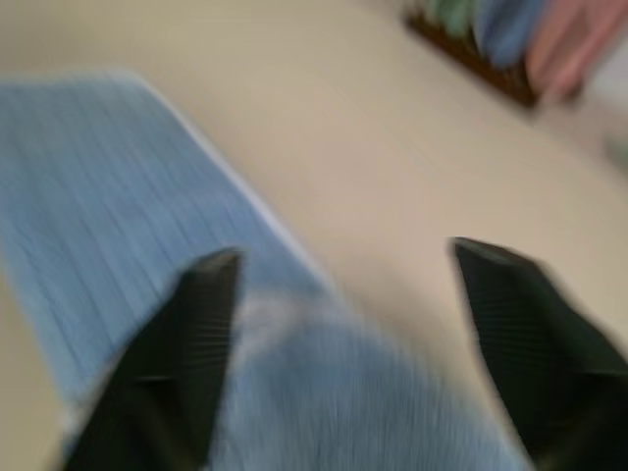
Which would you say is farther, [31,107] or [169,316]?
[31,107]

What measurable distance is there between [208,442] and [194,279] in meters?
0.03

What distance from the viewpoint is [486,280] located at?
0.284ft

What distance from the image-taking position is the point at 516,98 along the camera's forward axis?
40.0cm

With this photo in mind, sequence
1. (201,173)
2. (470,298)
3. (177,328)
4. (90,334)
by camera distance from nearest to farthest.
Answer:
(177,328) < (470,298) < (90,334) < (201,173)

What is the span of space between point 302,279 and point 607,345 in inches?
5.24

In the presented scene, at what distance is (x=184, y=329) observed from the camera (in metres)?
0.07

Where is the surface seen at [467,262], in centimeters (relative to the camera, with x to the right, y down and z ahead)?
(4.0, 0.7, 9.7)

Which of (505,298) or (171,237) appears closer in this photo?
(505,298)

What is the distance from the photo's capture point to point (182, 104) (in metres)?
0.26

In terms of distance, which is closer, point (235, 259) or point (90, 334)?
point (235, 259)

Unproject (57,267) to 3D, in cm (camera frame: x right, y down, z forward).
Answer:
(-10.6, 1.4, 16.2)

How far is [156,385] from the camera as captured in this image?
6.1cm

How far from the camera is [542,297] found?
0.07 meters

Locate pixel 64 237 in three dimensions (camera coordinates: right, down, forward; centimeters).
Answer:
(-10.9, 0.1, 17.2)

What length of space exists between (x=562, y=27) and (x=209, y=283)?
1.532ft

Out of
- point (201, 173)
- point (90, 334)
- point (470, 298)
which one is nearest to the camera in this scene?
point (470, 298)

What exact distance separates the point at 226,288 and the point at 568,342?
0.07 m

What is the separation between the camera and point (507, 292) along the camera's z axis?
7.7 centimetres

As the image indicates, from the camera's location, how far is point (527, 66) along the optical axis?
0.40 metres

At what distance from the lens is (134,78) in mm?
266

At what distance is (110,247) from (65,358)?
5.1 centimetres

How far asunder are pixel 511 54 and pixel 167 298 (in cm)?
45.5
